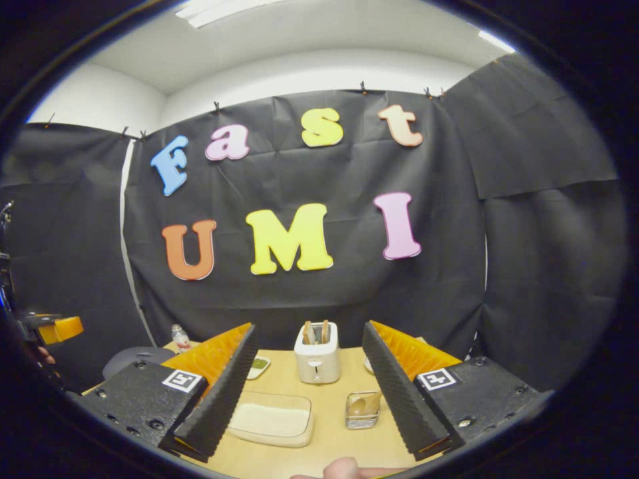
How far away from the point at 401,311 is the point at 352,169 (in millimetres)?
753

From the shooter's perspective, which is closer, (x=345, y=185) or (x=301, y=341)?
(x=301, y=341)

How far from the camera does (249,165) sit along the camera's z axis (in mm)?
928

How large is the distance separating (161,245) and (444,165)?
4.907 ft

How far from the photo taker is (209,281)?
2.928ft

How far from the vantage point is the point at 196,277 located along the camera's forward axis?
0.886m

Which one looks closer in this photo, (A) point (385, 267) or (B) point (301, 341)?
(B) point (301, 341)

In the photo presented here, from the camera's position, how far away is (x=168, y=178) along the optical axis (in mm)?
870

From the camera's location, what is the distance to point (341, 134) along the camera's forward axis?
36.62 inches

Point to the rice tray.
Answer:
(271, 419)

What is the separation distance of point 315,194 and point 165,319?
1.057 meters

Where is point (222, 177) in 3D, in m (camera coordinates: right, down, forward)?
(-0.467, -0.348, 0.927)

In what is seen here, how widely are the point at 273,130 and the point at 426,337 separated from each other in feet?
4.502

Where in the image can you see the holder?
(362,410)

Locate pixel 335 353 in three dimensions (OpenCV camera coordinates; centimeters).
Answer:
(5.0, 36.8, 53.0)

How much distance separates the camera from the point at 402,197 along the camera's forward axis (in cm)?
88.5

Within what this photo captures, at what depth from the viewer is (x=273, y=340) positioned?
0.861 m

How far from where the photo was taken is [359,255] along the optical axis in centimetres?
88.6
